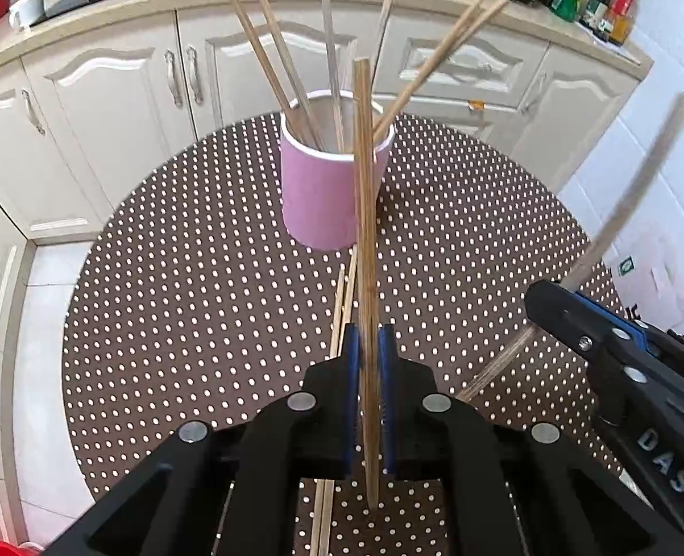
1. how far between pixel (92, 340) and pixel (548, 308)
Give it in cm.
roughly 32.0 centimeters
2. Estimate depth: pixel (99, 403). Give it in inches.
roughly 8.6 inches
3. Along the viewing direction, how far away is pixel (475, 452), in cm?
roughly 6.2 centimeters
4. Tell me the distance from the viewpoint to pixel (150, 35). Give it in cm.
roughly 47.6 centimeters
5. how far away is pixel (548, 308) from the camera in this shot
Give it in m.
roughly 0.123 meters
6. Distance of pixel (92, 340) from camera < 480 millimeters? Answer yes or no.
yes
